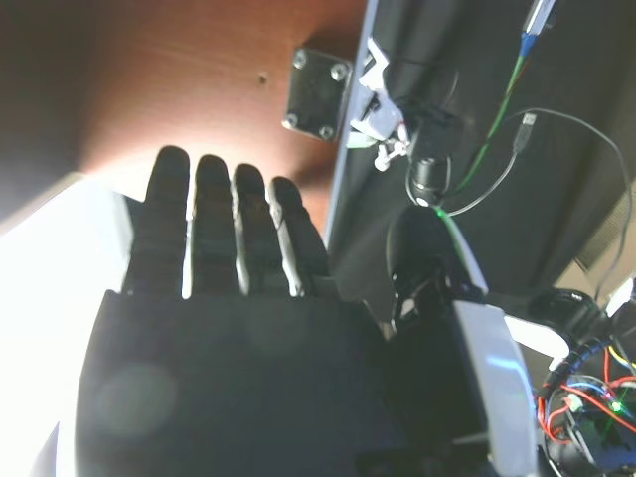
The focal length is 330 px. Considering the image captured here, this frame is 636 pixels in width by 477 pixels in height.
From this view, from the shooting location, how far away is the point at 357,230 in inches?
39.68

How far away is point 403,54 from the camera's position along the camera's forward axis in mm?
723

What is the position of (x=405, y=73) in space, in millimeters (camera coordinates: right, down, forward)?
(176, -430, 745)

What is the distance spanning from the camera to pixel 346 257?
1076 millimetres

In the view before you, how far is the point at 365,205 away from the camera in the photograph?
3.128ft

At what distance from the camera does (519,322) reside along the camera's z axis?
44.4 centimetres

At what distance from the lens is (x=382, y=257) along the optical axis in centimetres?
106.8

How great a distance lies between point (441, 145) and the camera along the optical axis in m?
0.439

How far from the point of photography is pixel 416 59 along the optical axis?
2.403ft

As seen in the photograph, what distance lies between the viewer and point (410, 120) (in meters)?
0.406
